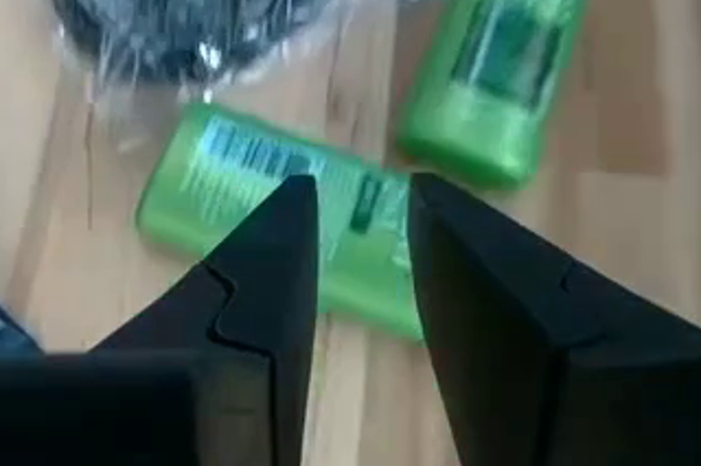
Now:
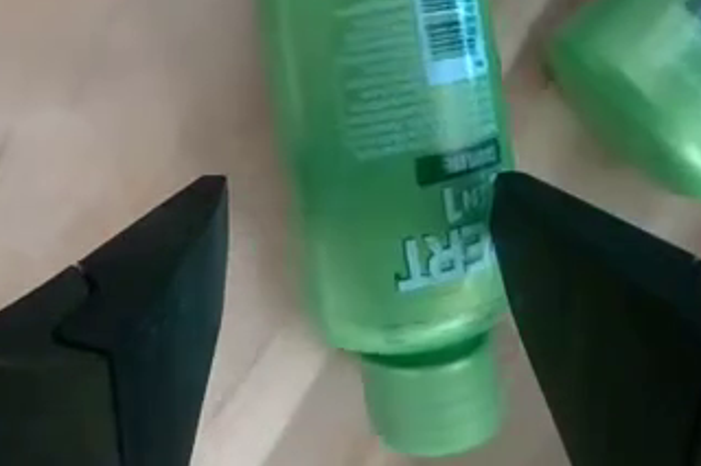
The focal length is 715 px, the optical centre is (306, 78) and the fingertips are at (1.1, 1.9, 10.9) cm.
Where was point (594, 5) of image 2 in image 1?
[408, 105]
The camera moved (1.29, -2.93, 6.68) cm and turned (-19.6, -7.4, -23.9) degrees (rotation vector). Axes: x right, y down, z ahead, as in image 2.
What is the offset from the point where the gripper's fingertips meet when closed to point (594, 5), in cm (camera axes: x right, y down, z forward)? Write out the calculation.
In image 1: (408, 105)
Lens distortion: small
Without the rotation = (408, 105) rotated by (19.6, 7.4, 23.9) degrees = (540, -79)
Shift in y = -79 - 5 = -84 px
Pixels from centre = -79 - 78 = -157 px
Depth = (focal length × move down - pixels from centre × move ahead) / shift = (715 × (-2.93) - (-157) × 6.68) / (-84) = (-2094.95 - (-1048.76)) / (-84) = -1046.19 / (-84) = 12.5 cm
Right of the camera = (x - centre x) × depth / focal length = (594 - 306) × 12.5 / 715 = 5.0 cm
Down from the camera = (y - centre y) × depth / focal length = (5 - 78) × 12.5 / 715 = -1.3 cm
Offset = (right, down, depth) - fingertips = (5.0, -1.3, 12.5) - (1.1, 1.9, 10.9) = (3.9, -3.2, 1.6) cm
Is that point where the fingertips would close? no
